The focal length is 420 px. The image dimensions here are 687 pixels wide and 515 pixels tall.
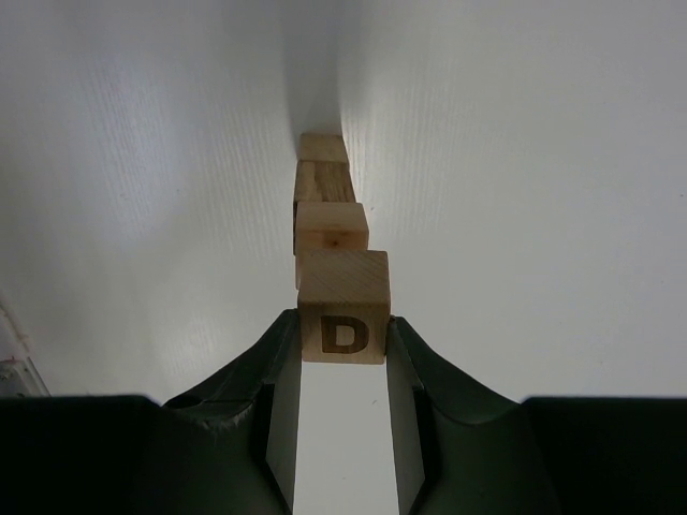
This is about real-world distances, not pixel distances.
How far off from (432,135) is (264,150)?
119 mm

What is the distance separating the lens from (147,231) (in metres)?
0.322

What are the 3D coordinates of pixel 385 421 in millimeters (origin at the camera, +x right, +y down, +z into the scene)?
(38, 173, 461)

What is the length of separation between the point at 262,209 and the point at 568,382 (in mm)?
369

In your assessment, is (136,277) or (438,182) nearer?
(438,182)

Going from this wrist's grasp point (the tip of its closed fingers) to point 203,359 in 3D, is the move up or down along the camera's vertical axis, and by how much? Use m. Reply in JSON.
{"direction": "down", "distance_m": 0.070}

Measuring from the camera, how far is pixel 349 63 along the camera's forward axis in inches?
10.70

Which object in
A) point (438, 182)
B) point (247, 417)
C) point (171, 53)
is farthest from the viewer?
point (438, 182)

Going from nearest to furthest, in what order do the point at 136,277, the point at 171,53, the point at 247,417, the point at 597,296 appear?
the point at 247,417
the point at 171,53
the point at 136,277
the point at 597,296

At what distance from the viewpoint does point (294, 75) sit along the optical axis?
0.895 ft

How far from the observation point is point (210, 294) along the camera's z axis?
14.07 inches

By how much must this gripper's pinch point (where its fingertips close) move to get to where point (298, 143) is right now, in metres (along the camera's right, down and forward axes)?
(-0.034, -0.105, 0.147)

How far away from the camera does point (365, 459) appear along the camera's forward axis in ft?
1.624

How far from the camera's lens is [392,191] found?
32.1 centimetres

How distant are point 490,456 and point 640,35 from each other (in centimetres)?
33.6

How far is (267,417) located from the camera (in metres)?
0.075

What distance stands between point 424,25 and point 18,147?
28.1cm

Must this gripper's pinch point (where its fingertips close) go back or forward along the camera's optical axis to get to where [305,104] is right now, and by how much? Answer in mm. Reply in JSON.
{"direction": "forward", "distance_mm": 134}

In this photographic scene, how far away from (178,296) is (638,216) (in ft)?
1.283

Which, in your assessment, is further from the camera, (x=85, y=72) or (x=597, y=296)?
(x=597, y=296)

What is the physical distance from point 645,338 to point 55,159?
543 millimetres

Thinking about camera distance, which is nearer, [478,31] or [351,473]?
[478,31]

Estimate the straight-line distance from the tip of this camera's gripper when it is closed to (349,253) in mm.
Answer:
25

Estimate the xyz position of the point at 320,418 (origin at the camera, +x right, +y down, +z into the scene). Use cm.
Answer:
(-3.3, 16.7, 45.1)

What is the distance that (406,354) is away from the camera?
0.103 m

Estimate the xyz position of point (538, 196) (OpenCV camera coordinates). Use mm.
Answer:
(148, -52, 333)

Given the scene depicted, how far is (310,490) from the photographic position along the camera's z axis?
520 mm
